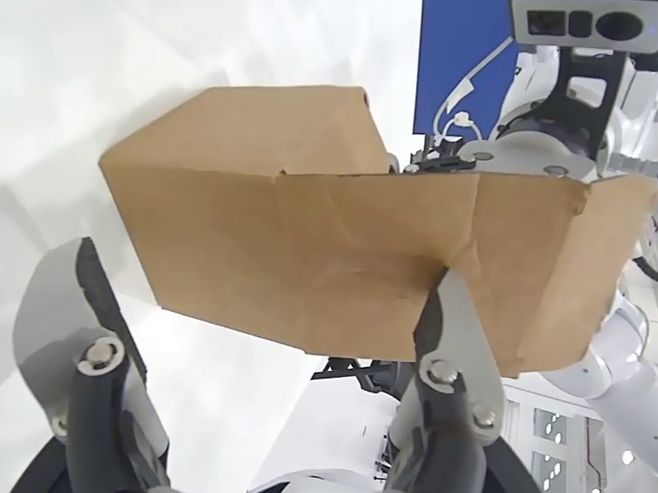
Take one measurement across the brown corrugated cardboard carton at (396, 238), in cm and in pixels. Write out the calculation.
Physical span ≈ 18.9 cm
Endpoints: (107, 151), (608, 303)
Span in pixels = √((608 - 107)² + (303 - 151)²) = 524 px
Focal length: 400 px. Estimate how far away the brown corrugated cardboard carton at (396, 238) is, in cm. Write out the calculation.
Depth = focal length · physical span / span in pixels = 400 · 18.9 / 524 = 14.4 cm
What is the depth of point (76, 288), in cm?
8.7
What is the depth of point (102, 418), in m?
0.071
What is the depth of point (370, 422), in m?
4.479
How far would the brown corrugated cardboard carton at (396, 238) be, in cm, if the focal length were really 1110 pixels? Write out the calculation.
Depth = focal length · physical span / span in pixels = 1110 · 18.9 / 524 = 40.0 cm
